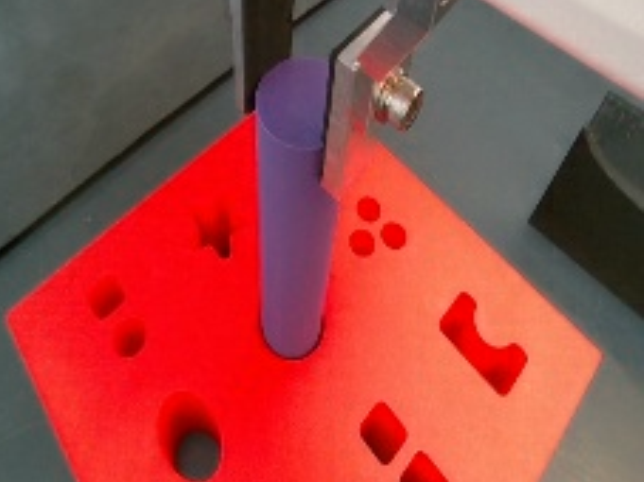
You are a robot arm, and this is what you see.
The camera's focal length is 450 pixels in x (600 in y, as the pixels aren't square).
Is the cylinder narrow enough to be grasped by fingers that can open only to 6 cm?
yes

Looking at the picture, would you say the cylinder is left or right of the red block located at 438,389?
left

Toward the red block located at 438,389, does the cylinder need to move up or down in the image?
down

